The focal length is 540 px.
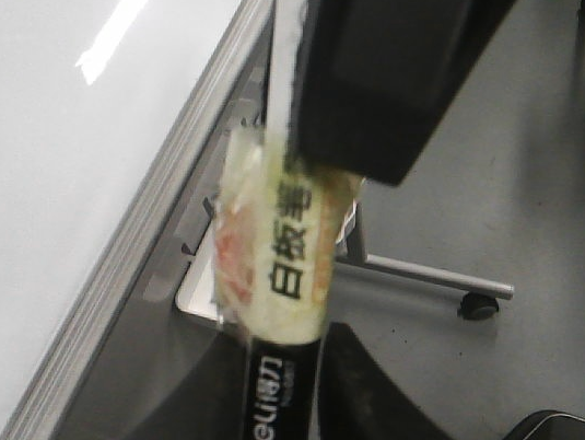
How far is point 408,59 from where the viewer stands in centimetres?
8.6

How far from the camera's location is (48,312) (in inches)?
8.72

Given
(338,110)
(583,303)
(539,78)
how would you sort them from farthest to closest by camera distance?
(539,78) > (583,303) > (338,110)

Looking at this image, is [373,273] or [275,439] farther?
[373,273]

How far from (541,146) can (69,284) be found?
4.279 ft

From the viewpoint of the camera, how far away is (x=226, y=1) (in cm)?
30.9

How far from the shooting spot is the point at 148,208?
254 millimetres

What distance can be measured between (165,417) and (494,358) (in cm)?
112.2

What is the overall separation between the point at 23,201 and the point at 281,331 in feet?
0.55

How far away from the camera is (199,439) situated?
72mm

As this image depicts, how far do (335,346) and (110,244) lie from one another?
16.7 cm

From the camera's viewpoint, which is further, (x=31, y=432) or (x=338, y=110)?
(x=31, y=432)

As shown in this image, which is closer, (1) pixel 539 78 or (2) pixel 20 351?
(2) pixel 20 351

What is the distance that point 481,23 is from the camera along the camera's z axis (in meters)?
0.09

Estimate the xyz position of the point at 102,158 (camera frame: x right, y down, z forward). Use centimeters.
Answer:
(-8.7, -2.8, 24.6)

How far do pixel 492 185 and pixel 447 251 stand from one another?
0.677 feet

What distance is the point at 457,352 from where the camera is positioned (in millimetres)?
1103

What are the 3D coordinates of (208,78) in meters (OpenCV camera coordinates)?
(-0.046, -0.077, 0.290)

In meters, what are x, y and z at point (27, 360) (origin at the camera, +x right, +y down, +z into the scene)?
(-0.104, 0.055, 0.214)

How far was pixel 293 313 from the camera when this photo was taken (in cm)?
9.7

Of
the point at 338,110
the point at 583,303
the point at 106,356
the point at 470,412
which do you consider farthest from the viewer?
the point at 583,303

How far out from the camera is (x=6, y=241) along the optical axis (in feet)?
0.71

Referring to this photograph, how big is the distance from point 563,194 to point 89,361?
1.25m
